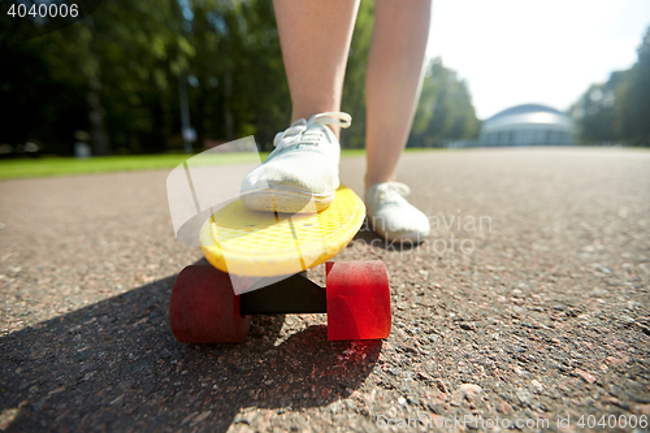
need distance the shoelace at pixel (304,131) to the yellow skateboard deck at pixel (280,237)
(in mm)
~197 mm
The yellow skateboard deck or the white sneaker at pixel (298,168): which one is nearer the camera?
The yellow skateboard deck
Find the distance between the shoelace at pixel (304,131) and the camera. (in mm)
~491 mm
